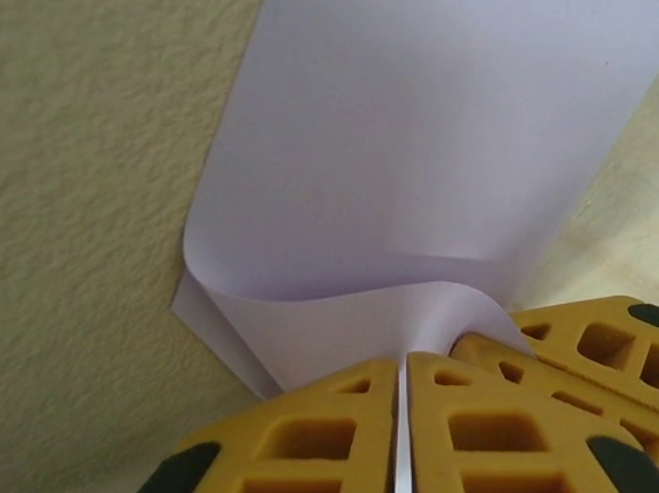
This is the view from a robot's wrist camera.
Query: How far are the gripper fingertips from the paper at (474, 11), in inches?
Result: 2.4 in
